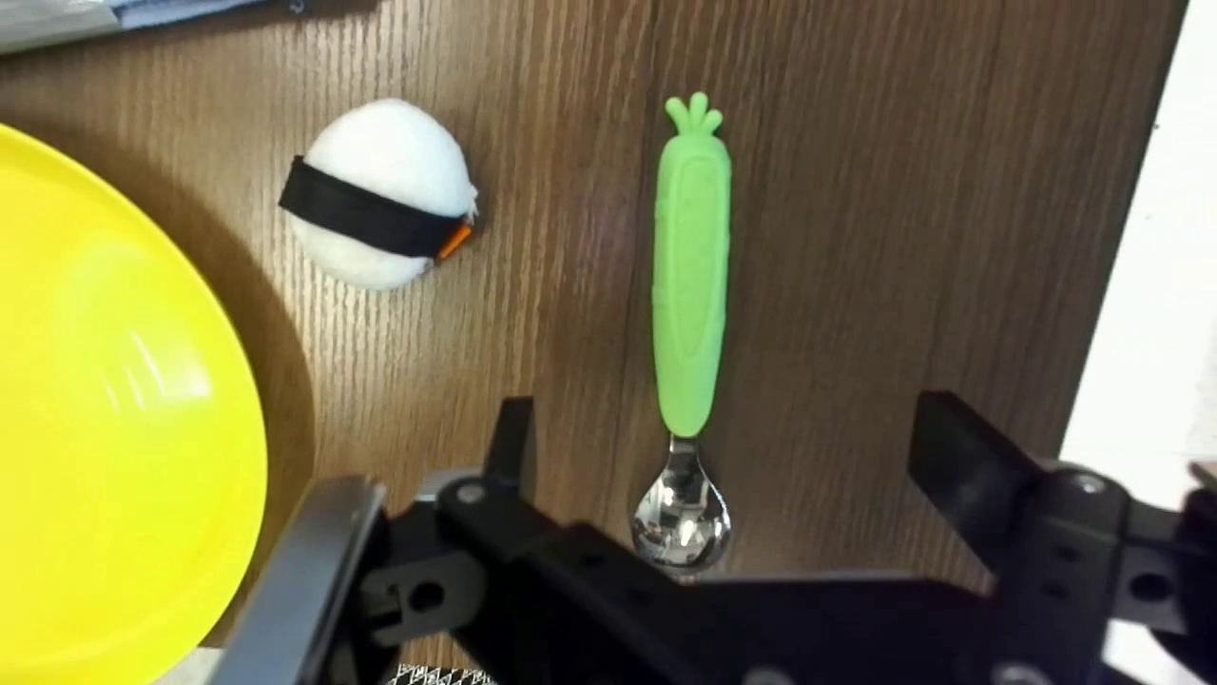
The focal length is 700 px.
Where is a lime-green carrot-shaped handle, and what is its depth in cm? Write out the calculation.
Location: (695, 160)
Opposite edges: (682, 436), (698, 92)
Apparent span = √((698 - 682)² + (436 - 92)²) = 344 px
Actual span ≈ 9.7 cm
Distance = focal length × actual span / apparent span = 700 × 9.7 / 344 = 19.7 cm
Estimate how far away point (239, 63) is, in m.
0.186
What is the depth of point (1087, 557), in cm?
8.7
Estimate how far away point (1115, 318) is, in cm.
21.5
